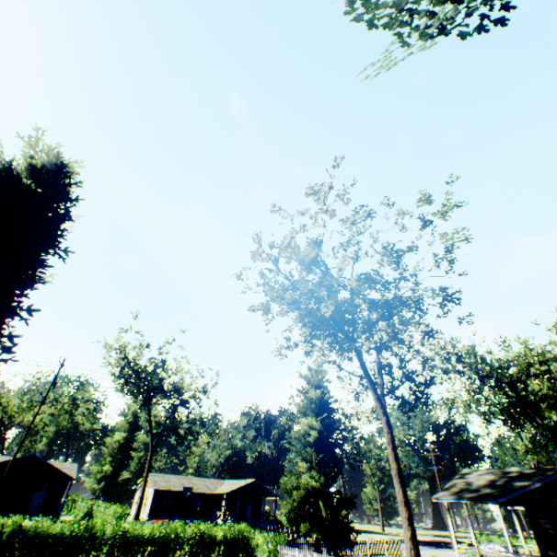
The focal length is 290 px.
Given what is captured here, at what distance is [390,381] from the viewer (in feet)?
69.9

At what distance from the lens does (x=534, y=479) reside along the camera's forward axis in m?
19.7

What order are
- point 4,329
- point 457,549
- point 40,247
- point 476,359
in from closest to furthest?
point 4,329 → point 40,247 → point 457,549 → point 476,359

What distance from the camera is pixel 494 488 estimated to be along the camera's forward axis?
20025 mm

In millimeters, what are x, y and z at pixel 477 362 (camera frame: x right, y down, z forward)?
(28543, 12015, 42198)

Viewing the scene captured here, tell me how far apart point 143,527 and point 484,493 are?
22.7 metres

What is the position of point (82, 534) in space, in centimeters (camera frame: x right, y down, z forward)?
(-1118, 1462, 1692)

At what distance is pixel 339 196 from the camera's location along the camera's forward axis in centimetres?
2009

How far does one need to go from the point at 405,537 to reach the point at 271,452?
58.0 meters

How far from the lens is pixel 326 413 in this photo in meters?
29.0

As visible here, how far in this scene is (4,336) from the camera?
14031mm

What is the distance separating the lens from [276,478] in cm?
6614

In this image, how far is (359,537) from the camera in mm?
47904

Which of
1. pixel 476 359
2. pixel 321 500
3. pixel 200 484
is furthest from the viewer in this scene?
pixel 200 484

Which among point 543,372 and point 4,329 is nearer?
point 4,329

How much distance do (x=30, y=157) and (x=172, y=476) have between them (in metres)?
55.5

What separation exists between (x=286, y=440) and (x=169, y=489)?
97.7 ft

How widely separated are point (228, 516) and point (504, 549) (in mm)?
40518

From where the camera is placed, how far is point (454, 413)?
41.6m

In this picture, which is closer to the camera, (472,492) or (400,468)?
(400,468)

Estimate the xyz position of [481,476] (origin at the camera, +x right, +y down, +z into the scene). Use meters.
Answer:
(15.59, 15.22, 22.67)

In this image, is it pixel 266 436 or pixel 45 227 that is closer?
pixel 45 227

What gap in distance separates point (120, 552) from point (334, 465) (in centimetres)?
1796
